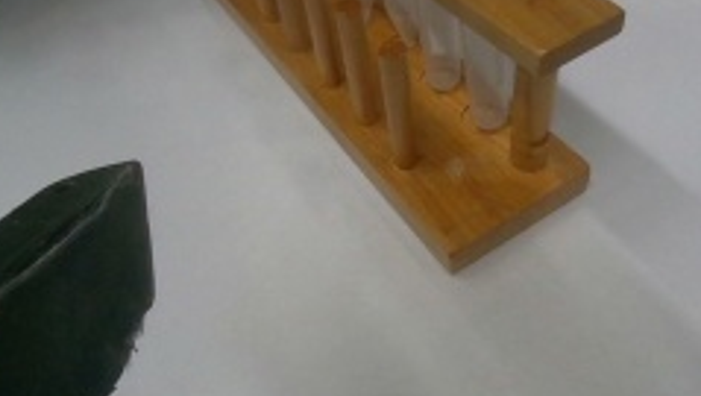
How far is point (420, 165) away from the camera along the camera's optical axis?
248 millimetres

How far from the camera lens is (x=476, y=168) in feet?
0.799

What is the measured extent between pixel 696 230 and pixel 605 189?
0.118ft

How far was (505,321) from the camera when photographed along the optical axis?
21.9 centimetres

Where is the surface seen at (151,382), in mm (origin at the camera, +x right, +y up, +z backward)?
(-66, -62, -223)

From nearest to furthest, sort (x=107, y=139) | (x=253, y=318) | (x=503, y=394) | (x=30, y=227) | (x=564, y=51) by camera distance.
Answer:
(x=30, y=227) < (x=564, y=51) < (x=503, y=394) < (x=253, y=318) < (x=107, y=139)

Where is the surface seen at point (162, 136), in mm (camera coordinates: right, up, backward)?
(-86, 29, -299)

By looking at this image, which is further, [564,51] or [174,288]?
[174,288]

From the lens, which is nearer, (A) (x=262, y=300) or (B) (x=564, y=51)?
(B) (x=564, y=51)

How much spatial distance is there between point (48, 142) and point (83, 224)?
10.31 inches

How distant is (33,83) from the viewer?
1.105ft

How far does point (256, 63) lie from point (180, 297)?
134 mm

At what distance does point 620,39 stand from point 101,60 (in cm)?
26.9

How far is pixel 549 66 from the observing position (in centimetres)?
18.1

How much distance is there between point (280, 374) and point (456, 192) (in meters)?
0.089

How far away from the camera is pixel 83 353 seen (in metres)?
0.073

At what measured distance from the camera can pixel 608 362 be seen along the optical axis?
0.205 metres

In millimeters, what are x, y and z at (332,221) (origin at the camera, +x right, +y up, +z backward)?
(-7, -9, -255)

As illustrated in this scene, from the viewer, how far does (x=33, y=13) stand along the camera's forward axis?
1.248 feet

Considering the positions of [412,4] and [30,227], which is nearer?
[30,227]

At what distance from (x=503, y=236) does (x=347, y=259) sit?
0.192 ft

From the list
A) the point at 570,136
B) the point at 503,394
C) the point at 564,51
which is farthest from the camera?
the point at 570,136

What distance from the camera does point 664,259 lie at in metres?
0.225
